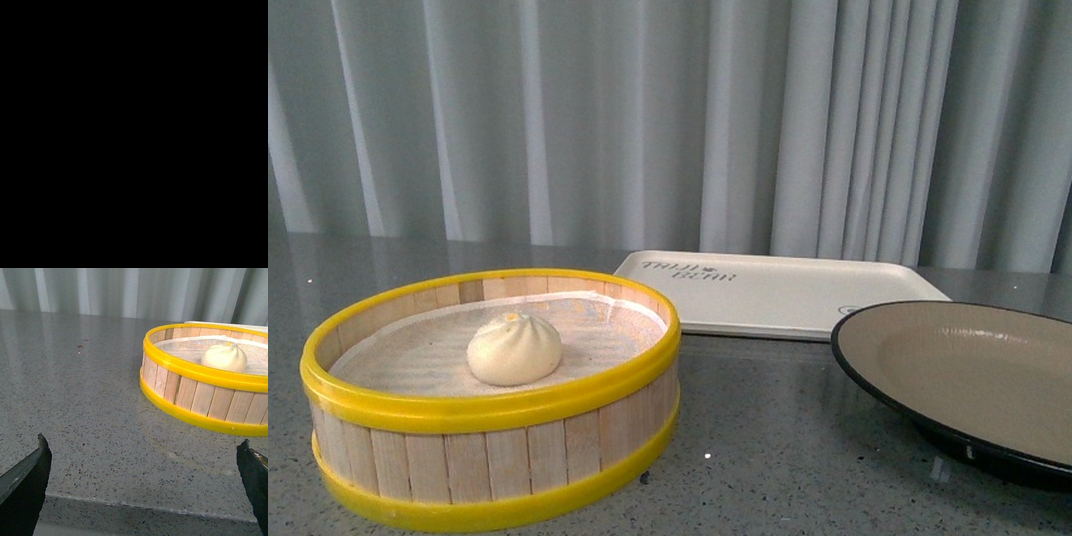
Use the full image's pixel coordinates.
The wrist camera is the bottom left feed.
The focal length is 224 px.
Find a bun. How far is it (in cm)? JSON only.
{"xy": [224, 357], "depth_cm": 28.2}
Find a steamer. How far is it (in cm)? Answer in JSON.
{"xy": [223, 382], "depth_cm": 20.6}
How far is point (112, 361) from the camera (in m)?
0.398
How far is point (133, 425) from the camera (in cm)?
23.9
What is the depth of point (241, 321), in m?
0.739
